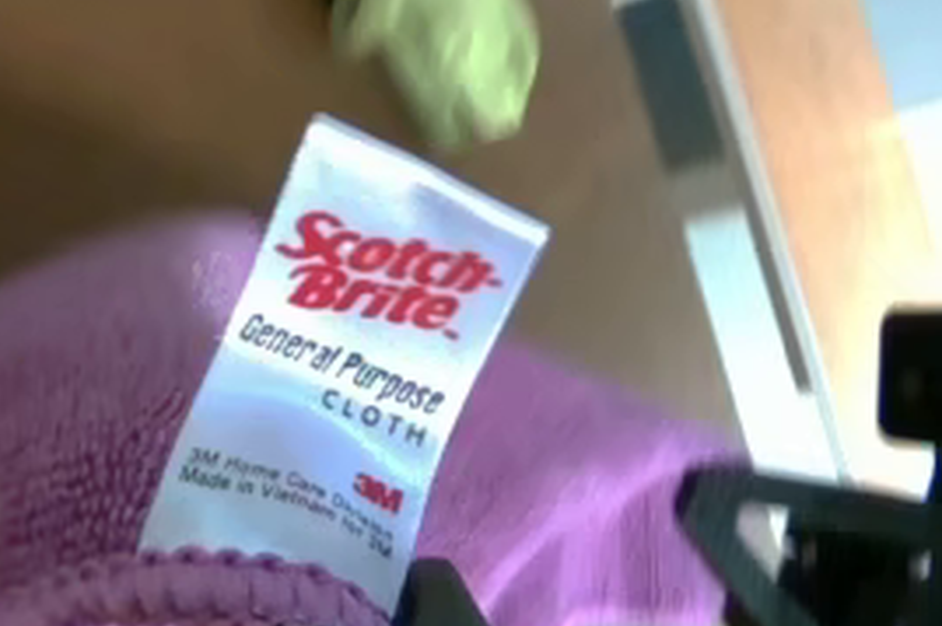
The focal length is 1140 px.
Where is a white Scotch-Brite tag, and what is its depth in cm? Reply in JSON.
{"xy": [397, 250], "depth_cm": 9.5}
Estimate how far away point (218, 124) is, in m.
0.426
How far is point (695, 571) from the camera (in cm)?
28.1
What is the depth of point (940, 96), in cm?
298.7
